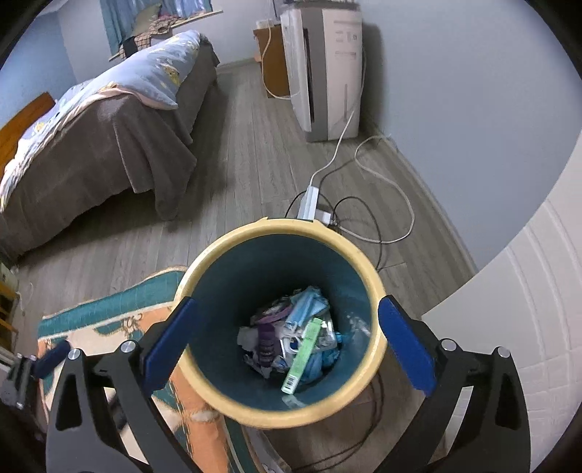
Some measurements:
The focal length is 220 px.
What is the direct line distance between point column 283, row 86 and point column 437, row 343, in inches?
57.4 in
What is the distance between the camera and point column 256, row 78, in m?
1.582 m
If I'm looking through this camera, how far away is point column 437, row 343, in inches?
2.6 in
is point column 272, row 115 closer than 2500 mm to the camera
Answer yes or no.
yes
